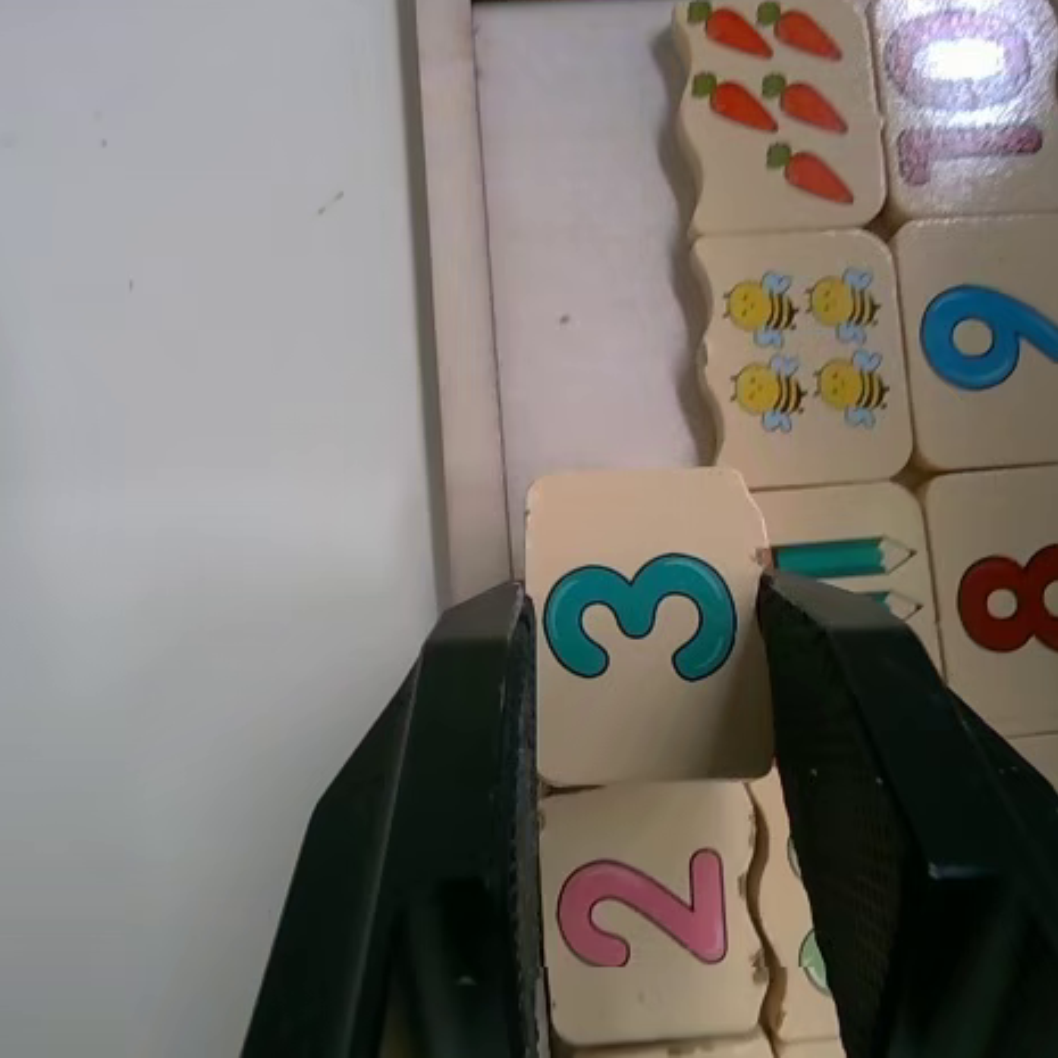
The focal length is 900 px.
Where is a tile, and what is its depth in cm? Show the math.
Position in the image: (1045, 654)
Edge pixels: (1021, 470), (1055, 731)
Size in pixels = sqrt((1055 - 1021)^2 + (731 - 470)^2) = 263 px
True size ≈ 3.5 cm
Depth = focal length * true size / size in pixels = 900 * 3.5 / 263 = 12.0 cm
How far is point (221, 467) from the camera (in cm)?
12.4
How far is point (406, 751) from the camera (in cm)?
6.8
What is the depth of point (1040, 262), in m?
0.125
